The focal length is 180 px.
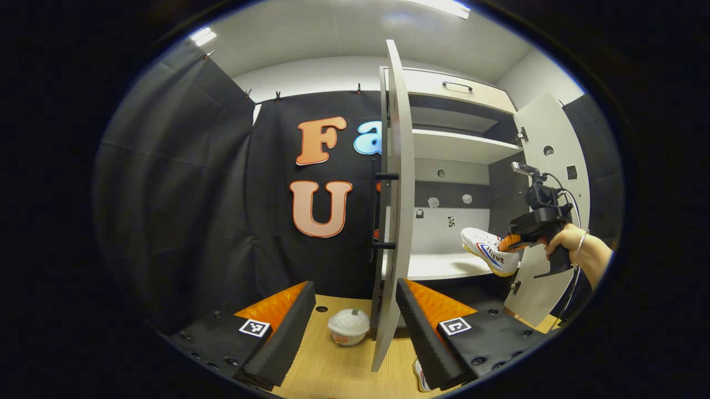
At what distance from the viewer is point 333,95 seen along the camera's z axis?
1.028m

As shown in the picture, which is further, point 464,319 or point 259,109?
point 259,109

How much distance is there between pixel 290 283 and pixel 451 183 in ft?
3.636

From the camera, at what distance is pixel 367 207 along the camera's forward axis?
0.909 m

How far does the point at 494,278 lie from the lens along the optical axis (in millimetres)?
523

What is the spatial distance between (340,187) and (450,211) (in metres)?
0.557

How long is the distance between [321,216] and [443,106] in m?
0.818

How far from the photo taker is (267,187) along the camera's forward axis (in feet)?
3.262

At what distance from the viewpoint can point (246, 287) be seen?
82.0cm

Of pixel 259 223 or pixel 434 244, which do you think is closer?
pixel 434 244

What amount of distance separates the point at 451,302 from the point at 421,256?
0.562m

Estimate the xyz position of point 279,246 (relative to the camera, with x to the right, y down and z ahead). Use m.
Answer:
(-0.458, 0.308, 0.979)

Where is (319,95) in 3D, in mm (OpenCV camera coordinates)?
(-254, -867, 1036)

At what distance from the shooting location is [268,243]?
95.5 cm

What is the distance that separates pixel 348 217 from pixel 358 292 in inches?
20.36

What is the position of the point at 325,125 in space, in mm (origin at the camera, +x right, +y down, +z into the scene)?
(-180, -530, 984)

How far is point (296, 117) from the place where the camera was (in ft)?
3.358

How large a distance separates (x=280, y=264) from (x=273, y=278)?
0.377 feet

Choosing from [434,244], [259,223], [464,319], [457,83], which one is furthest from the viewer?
[259,223]

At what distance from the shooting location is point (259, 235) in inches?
37.51

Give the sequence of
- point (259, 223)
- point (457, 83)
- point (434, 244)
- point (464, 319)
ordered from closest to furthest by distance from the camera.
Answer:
point (464, 319) < point (457, 83) < point (434, 244) < point (259, 223)

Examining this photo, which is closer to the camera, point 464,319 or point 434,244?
point 464,319

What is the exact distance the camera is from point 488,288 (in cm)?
52.3
